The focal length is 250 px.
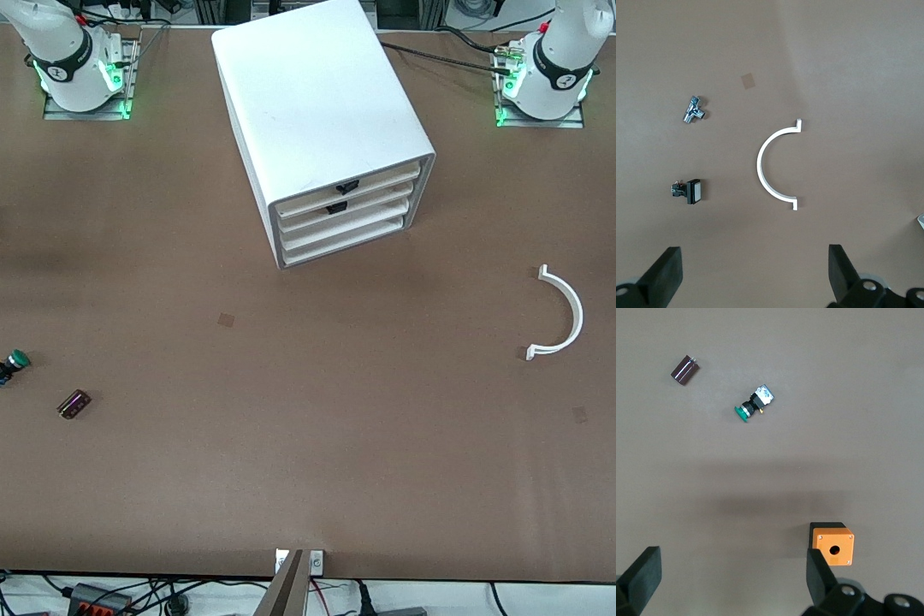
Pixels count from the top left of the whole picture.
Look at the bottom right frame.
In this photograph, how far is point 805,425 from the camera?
537 mm

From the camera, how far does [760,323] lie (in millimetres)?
492

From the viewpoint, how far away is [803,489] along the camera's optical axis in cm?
56.2

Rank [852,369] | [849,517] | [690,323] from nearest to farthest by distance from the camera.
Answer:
[690,323], [852,369], [849,517]

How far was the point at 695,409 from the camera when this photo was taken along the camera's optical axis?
0.510m

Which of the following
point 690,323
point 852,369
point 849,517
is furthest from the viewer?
point 849,517

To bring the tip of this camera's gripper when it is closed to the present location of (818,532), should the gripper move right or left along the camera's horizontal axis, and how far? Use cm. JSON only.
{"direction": "right", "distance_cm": 12.4}

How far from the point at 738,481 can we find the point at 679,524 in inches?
6.66

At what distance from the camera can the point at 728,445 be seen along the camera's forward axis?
0.530 metres

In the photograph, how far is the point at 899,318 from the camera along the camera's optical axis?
0.516 m

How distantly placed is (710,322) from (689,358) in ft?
0.279

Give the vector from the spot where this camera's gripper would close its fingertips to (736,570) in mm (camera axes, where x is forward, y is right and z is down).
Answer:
(422, -58, 199)

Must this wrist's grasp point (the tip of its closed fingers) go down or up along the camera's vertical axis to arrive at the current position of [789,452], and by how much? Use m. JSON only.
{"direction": "up", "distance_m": 0.082}

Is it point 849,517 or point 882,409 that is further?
point 849,517

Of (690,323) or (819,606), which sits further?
(690,323)

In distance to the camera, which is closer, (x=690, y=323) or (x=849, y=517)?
(x=690, y=323)

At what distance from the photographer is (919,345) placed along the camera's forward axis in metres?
0.529

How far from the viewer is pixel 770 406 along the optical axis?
1.717 ft

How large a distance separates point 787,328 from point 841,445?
0.267m

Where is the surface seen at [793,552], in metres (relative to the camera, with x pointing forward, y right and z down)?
(0.588, 0.054, 0.212)

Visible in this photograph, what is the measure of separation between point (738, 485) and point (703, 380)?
235 mm

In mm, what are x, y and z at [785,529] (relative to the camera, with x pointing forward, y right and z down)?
(576, 34, 156)

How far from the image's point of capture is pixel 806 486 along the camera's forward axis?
56.1cm

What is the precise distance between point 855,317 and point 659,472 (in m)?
0.517

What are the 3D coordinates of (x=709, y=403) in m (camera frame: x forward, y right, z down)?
(0.511, -0.127, -0.121)

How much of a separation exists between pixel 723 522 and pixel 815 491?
219mm

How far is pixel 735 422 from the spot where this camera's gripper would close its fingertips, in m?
0.391
